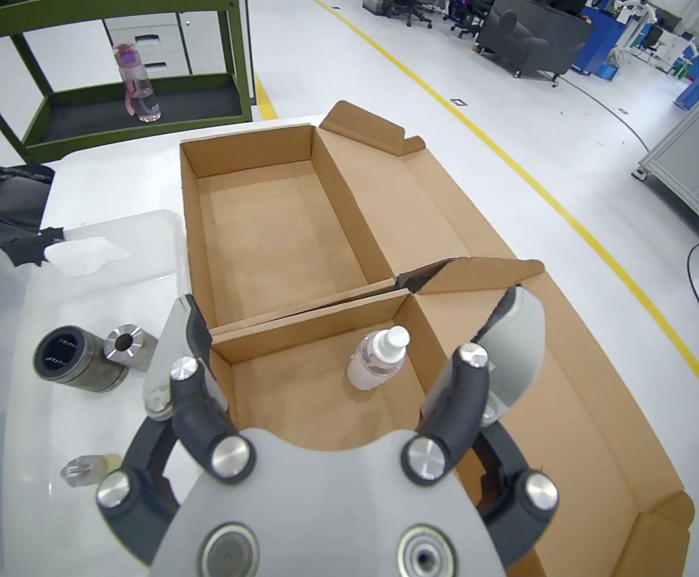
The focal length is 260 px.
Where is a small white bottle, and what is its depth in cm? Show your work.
Location: (379, 357)
Endpoints: (359, 344), (399, 370)
Size in pixels = √((399 − 359)² + (370 − 344)²) = 48 px
Actual size ≈ 4.0 cm
Depth = focal length × actual size ÷ size in pixels = 260 × 4.0 ÷ 48 = 21.7 cm
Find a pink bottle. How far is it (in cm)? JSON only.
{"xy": [138, 81], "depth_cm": 75.2}
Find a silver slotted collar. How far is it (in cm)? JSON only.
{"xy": [127, 346], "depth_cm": 26.2}
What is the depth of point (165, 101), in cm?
89.0
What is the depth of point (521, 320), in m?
0.084
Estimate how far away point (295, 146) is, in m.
0.456
